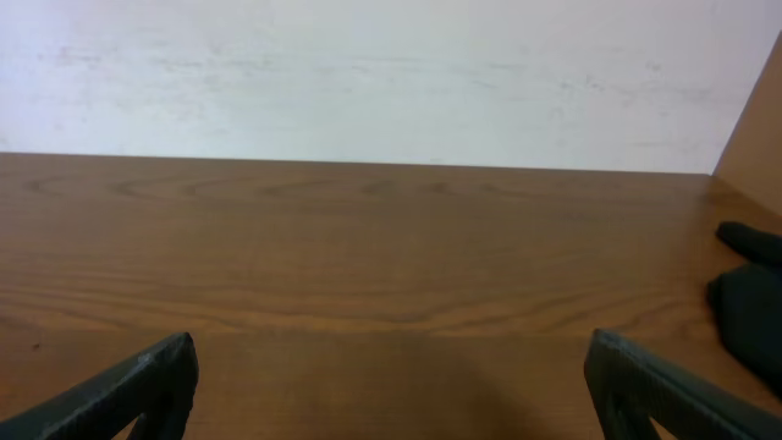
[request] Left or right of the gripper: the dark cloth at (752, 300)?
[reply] right
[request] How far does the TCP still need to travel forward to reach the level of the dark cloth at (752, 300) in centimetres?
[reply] 21.4
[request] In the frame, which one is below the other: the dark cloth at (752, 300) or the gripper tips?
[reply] the gripper tips
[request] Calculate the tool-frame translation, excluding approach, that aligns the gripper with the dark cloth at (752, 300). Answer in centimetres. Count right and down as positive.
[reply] [31.8, 13.7]
